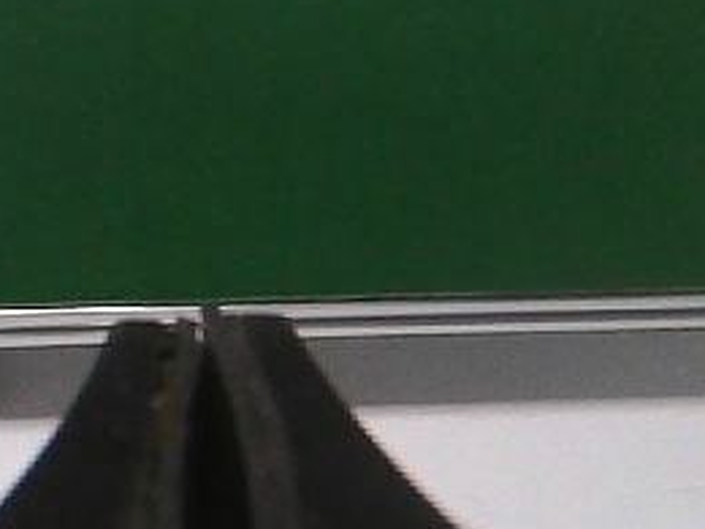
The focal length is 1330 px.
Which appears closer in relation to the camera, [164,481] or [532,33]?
[164,481]

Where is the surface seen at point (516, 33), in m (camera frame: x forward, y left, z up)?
(0.416, -0.051, 0.072)

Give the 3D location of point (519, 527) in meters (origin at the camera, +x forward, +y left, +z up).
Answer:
(0.416, -0.048, -0.076)

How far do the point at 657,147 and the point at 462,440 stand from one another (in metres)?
0.107

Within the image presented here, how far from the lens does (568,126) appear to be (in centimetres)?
40.2

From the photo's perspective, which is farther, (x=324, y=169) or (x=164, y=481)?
(x=324, y=169)

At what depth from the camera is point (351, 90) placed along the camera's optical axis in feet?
1.296

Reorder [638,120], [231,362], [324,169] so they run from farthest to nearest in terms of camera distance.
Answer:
[638,120]
[324,169]
[231,362]

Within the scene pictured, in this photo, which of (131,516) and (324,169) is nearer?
(131,516)

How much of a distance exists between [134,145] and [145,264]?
0.127ft

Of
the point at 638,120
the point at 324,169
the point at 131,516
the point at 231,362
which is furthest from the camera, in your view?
the point at 638,120

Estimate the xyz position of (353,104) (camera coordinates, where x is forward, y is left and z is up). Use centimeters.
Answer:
(39.3, -0.1, 4.7)

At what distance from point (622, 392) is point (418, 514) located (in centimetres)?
36.9

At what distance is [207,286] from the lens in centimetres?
35.6

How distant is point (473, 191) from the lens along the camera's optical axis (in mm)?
385

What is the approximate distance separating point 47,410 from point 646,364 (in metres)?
0.192

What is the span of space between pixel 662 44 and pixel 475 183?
0.277ft

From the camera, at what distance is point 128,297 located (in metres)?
0.350

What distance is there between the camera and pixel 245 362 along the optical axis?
10.7 centimetres

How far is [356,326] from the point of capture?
1.214 ft

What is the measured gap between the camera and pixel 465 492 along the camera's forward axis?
1.373 ft

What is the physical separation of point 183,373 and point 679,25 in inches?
13.90

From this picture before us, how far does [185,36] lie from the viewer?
1.297 ft
